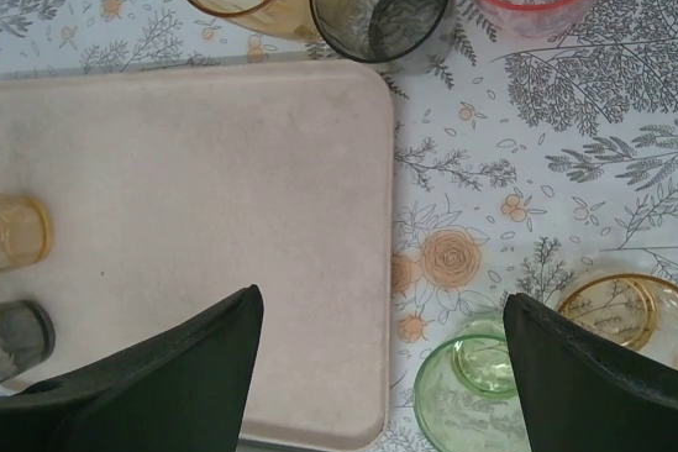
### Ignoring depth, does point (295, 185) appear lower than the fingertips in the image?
No.

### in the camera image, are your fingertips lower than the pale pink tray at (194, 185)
Yes.

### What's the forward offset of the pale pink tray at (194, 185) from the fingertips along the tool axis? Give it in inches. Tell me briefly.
The pale pink tray is 7.2 in ahead.

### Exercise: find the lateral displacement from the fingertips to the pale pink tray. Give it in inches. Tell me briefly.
Probably 5.7 in to the left.

